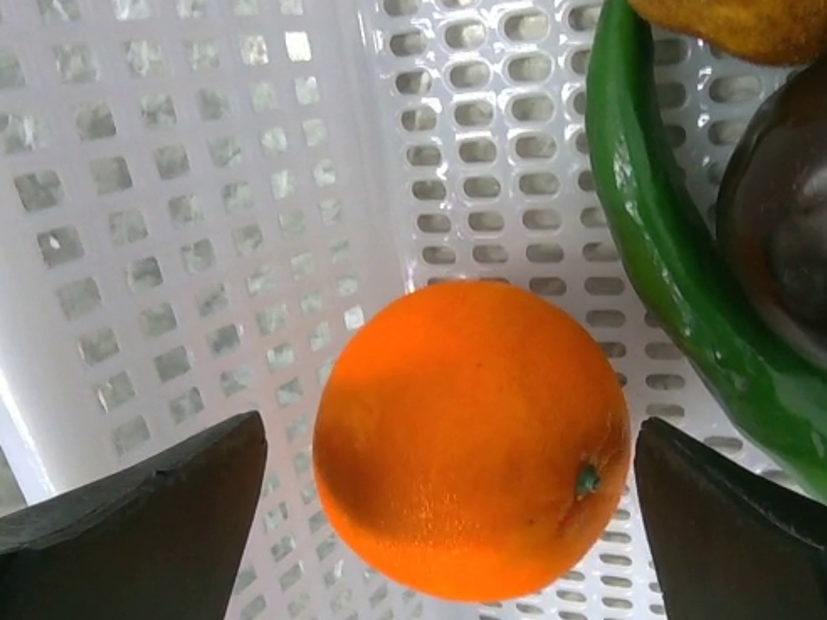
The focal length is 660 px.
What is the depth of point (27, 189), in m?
0.117
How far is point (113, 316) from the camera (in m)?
0.133
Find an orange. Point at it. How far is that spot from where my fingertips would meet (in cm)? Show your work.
Where the fingertips would meet: at (444, 431), depth: about 14.9 cm
Orange: at (473, 432), depth: about 13.5 cm
Ahead = object depth - fingertip depth = 13.5 - 14.9 = -1.4 cm
Right of the fingertips: about 0.6 cm
Down from the fingertips: about -0.1 cm
Distance = sqrt(ahead^2 + right^2 + down^2) = sqrt((-1.4)^2 + 0.6^2 + (-0.1)^2) = 1.5 cm
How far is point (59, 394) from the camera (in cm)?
12.6
